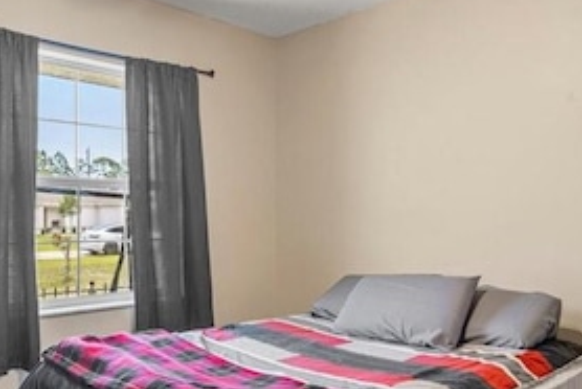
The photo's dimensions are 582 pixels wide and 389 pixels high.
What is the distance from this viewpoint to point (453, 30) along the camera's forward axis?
322cm

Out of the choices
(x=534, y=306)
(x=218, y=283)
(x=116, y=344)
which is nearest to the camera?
(x=116, y=344)

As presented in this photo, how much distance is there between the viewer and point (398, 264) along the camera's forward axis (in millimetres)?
3392

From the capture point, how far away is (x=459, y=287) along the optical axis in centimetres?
270

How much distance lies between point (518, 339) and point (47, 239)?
248 cm

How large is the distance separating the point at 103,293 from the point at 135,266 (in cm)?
32

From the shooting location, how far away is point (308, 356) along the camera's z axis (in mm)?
2299

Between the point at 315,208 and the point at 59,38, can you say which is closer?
the point at 59,38

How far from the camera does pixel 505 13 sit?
119 inches

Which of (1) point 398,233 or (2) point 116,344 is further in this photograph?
(1) point 398,233

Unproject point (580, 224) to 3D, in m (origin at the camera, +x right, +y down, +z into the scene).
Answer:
(1.37, 0.15, 2.74)

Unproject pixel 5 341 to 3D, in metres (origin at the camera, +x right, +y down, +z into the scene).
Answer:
(-1.40, 0.72, 2.59)

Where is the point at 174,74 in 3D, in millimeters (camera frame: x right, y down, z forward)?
(-736, -742, 3446)

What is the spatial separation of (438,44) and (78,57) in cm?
205

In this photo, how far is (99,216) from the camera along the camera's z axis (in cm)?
329

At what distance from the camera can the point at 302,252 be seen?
3.92 meters

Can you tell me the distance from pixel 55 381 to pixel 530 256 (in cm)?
231

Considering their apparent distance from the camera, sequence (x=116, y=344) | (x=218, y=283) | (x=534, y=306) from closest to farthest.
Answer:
(x=116, y=344)
(x=534, y=306)
(x=218, y=283)

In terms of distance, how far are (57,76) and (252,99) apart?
4.48 feet

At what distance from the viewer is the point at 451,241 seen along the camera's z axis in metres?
3.18

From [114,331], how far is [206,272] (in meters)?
0.66

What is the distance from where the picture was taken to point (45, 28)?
9.61 ft

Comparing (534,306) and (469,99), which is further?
(469,99)
